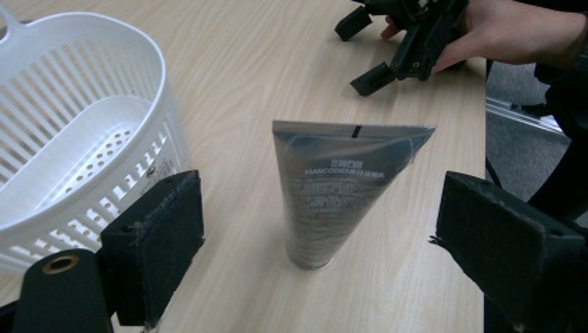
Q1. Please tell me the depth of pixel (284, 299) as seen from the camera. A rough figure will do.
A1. 8 inches

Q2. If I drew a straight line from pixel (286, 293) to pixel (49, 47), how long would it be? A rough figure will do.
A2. 9 inches

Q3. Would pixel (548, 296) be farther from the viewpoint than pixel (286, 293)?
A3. nope

